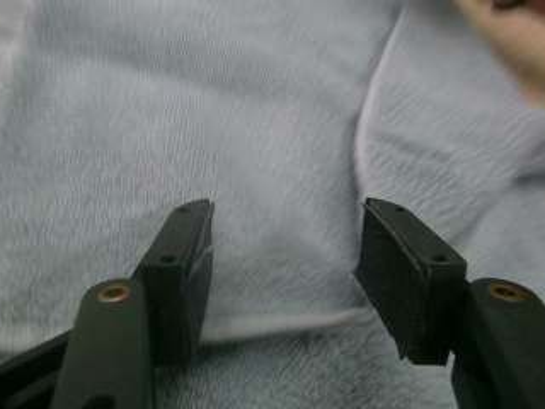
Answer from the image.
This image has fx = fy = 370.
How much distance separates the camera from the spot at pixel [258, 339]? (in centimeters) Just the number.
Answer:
11.2
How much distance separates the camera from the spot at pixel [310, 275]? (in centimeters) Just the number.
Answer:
13.3
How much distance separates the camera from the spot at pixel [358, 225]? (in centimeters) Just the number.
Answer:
16.3
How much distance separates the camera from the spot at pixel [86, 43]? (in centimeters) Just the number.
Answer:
16.1
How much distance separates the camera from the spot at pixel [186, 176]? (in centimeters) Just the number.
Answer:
14.2
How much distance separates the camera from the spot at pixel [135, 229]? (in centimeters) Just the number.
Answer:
11.8
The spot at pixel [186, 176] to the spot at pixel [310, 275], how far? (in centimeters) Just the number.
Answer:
6.0
